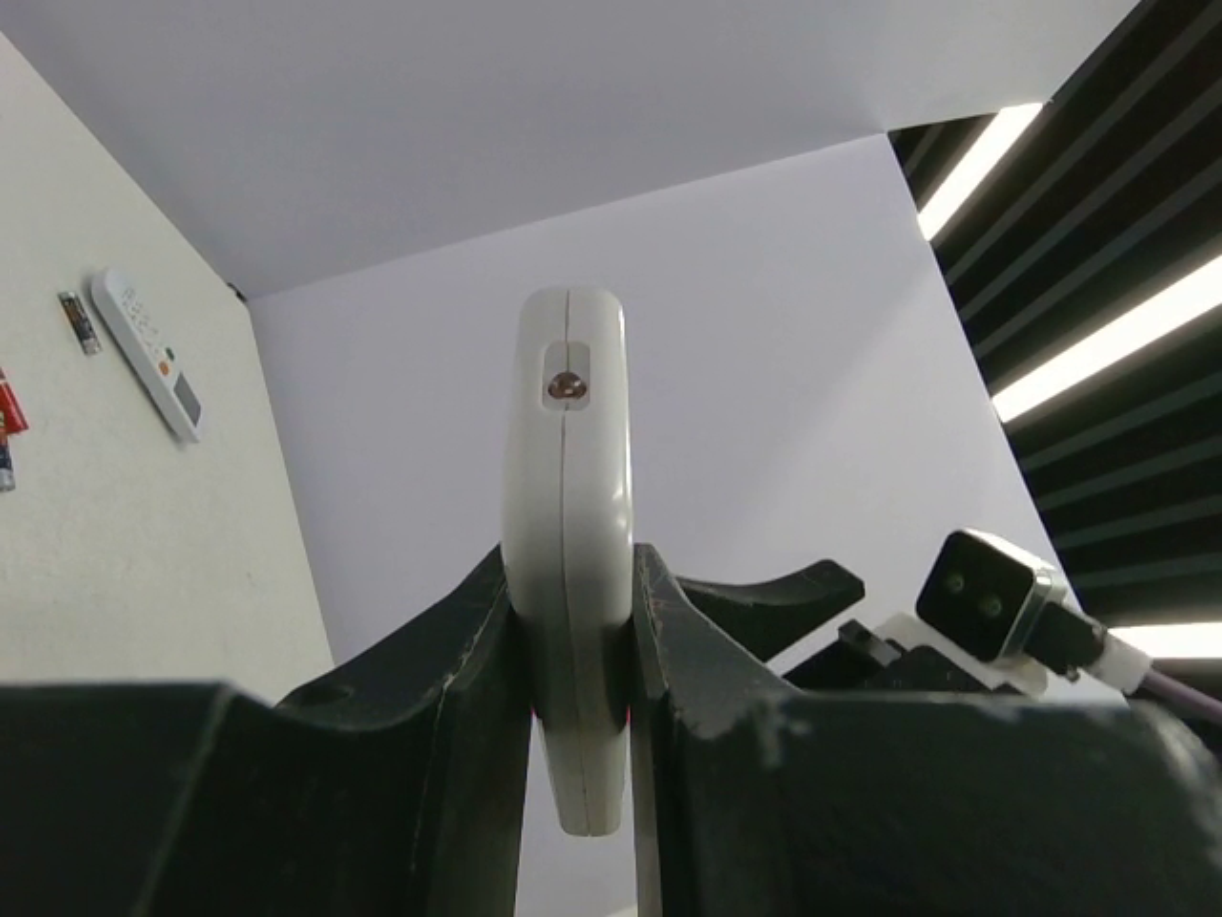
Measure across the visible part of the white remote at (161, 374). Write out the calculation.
Physical size ~ 14.1 cm
Edges: (98, 272), (200, 435)
Size in pixels = sqrt((200 - 98)**2 + (435 - 272)**2) = 192 px
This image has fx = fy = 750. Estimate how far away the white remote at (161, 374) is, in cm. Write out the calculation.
Depth = focal length * physical size / size in pixels = 750 * 14.1 / 192 = 55.1 cm
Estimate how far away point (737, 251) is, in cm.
102.1
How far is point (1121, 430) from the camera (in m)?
2.317
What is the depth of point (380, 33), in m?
0.657
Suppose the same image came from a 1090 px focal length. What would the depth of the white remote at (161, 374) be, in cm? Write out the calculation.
Depth = focal length * physical size / size in pixels = 1090 * 14.1 / 192 = 80.0 cm
